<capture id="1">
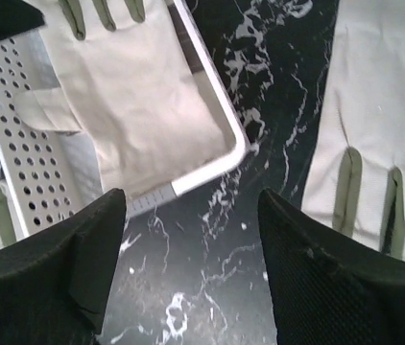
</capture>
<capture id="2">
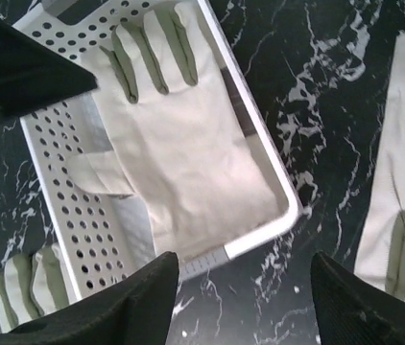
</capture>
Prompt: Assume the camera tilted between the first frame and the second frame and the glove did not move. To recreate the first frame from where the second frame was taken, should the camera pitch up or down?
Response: down

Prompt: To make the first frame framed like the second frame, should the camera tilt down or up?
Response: up

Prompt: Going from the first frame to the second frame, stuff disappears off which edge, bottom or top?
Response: bottom

